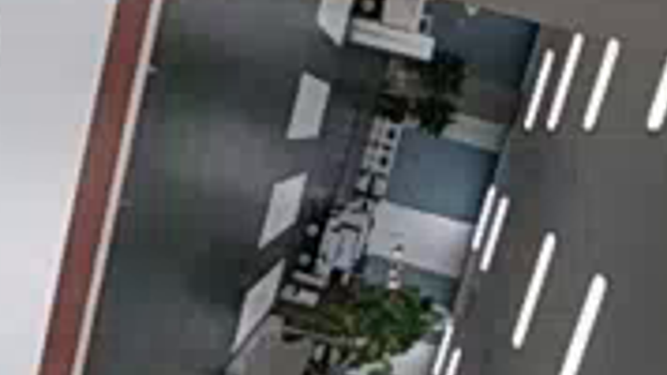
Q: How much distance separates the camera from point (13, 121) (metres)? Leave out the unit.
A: 0.43
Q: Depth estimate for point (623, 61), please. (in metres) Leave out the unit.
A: 7.72
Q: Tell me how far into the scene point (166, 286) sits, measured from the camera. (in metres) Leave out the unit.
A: 4.20
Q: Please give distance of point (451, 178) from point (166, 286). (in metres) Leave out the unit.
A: 10.95
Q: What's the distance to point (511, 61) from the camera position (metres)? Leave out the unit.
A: 14.39
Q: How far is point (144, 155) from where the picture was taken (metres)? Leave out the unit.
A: 3.34
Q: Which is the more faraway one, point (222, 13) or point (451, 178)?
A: point (451, 178)
